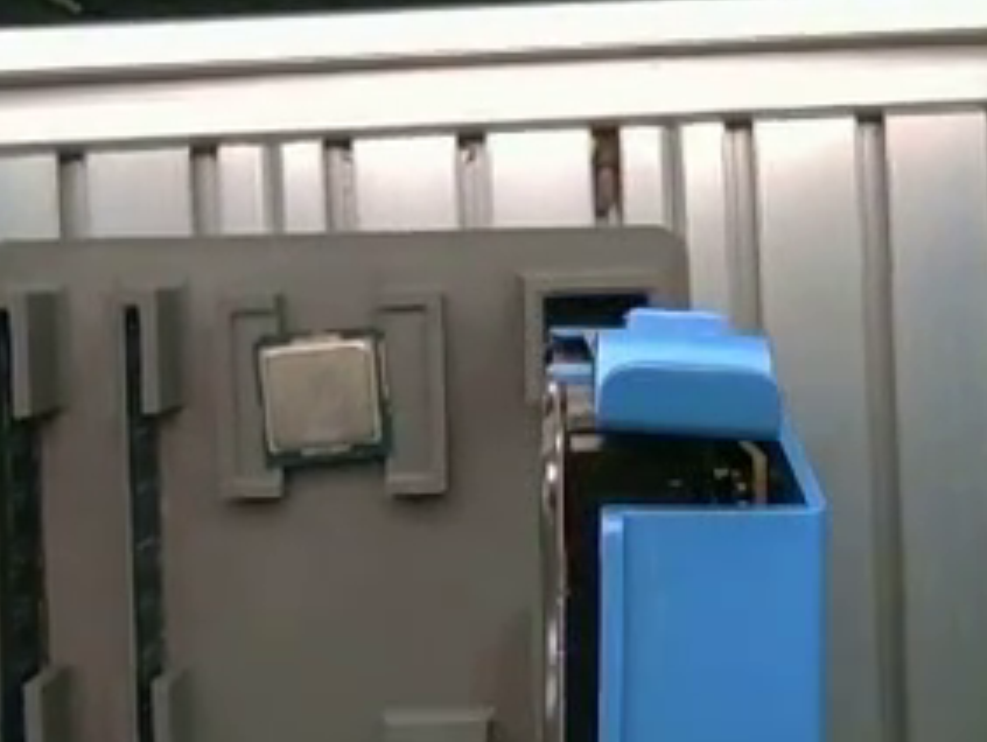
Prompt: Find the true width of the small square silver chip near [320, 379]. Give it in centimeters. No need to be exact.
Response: roughly 3 centimeters

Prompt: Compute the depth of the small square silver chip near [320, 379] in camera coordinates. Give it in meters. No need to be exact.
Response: roughly 0.40 meters

